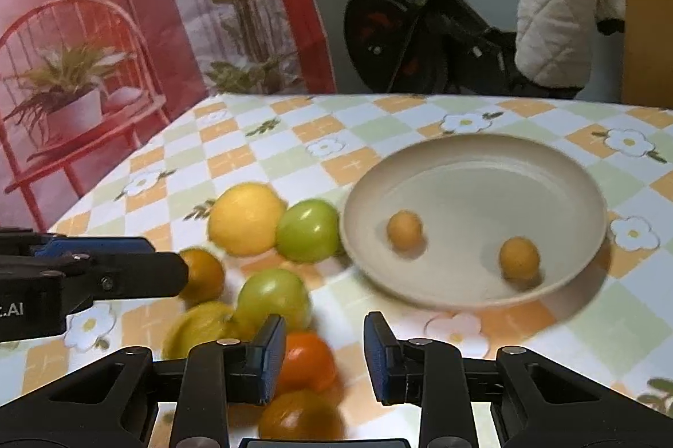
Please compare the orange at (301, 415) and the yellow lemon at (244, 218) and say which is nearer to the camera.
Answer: the orange
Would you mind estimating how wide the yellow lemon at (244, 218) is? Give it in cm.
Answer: around 5.4 centimetres
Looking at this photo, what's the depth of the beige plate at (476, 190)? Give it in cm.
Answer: around 33.6 centimetres
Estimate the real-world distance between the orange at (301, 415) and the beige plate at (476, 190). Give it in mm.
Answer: around 232 millimetres
